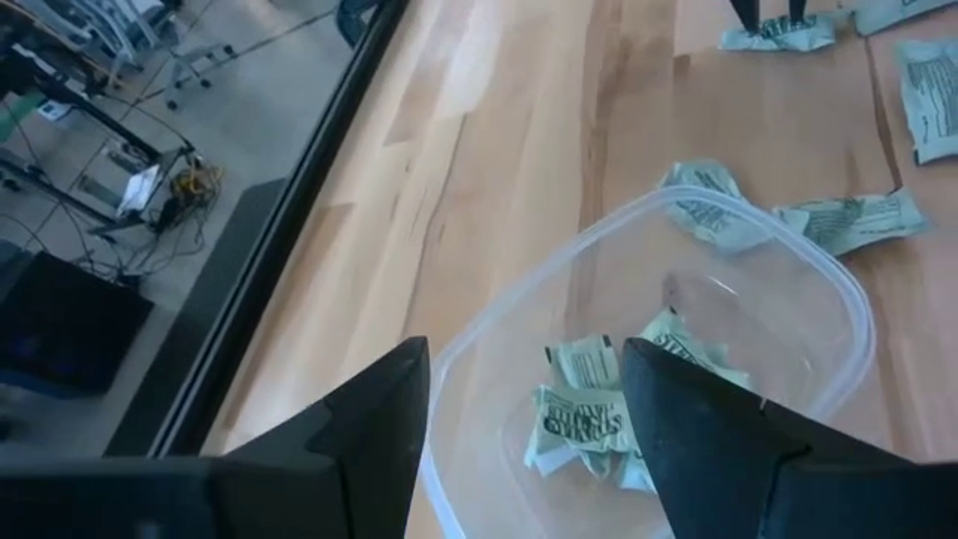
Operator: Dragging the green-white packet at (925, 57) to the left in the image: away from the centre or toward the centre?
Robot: Toward the centre
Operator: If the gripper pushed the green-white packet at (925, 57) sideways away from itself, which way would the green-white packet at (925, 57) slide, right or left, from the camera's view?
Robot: Right
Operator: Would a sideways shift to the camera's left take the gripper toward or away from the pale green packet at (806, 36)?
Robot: Away from
